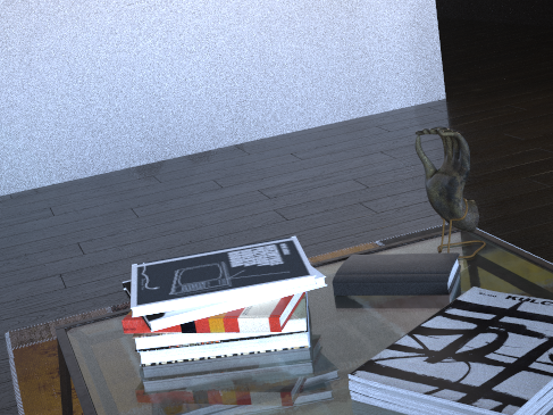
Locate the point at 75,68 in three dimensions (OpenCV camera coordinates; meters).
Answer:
(-0.89, -0.61, 4.37)

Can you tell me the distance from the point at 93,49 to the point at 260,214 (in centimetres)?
133

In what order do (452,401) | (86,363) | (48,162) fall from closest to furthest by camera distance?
(452,401)
(86,363)
(48,162)

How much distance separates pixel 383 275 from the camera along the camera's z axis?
1.60 m

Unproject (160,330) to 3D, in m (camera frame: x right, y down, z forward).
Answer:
(-0.17, 0.18, 1.44)

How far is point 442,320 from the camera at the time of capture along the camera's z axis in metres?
1.39

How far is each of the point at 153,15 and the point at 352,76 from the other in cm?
101

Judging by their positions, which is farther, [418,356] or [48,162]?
[48,162]

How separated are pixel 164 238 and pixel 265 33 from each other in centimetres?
153

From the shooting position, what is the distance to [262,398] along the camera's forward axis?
4.30ft

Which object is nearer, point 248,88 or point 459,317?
point 459,317

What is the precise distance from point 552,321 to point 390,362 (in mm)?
225

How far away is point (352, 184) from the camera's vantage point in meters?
3.75

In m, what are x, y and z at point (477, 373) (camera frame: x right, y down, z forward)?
(0.24, 0.20, 1.23)

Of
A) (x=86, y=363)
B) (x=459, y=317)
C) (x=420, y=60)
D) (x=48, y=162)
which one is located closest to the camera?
(x=459, y=317)

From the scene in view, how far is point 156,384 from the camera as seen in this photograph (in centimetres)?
139

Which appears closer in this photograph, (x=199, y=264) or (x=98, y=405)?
(x=98, y=405)

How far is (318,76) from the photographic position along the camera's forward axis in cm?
476

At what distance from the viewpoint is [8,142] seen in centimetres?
435

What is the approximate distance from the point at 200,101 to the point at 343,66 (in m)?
0.71

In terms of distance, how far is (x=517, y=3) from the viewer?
701cm

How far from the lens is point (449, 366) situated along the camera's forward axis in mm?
1258

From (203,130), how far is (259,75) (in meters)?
0.36
